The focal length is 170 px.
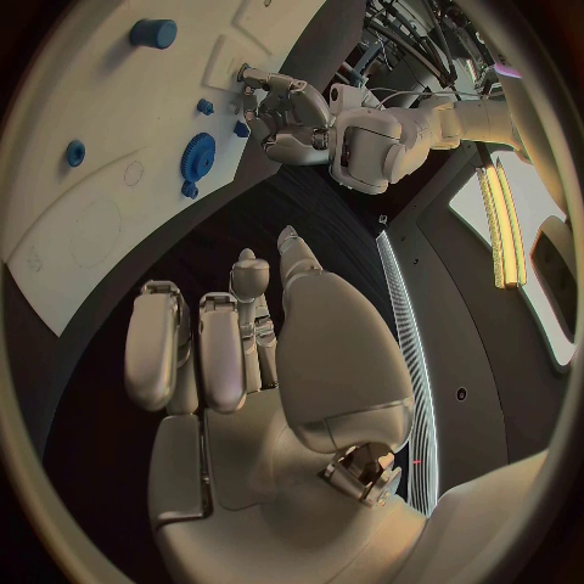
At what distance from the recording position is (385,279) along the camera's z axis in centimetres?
199.9

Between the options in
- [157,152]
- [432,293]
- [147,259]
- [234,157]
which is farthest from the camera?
[432,293]

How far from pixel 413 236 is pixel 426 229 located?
22.9 centimetres

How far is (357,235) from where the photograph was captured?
6.875 ft

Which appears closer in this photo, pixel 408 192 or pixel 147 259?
pixel 147 259

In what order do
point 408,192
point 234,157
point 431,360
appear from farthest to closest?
point 408,192 → point 431,360 → point 234,157

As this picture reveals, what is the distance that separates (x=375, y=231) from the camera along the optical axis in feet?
8.91

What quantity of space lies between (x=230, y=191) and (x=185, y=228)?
0.16m

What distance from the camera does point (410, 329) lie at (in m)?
1.37

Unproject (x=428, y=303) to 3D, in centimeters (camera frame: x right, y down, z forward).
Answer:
(147.0, 10.0, 132.9)

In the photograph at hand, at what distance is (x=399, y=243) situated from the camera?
7.156 ft

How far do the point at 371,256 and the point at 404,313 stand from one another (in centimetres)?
81.4

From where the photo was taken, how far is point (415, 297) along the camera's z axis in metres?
1.52

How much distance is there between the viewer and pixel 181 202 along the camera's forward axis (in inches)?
8.63

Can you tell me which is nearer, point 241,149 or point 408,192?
point 241,149

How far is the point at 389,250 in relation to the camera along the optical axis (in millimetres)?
2311

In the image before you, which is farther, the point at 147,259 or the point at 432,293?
the point at 432,293

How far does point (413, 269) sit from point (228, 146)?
2261 millimetres

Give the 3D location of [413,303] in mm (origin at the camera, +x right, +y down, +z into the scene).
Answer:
(1404, 108, 1516)

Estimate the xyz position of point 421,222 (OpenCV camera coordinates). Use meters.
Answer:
(2.035, -0.843, 1.911)

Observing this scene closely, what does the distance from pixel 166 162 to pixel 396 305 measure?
6.911ft

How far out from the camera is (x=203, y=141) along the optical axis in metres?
0.17

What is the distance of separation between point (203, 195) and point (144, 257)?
143 millimetres
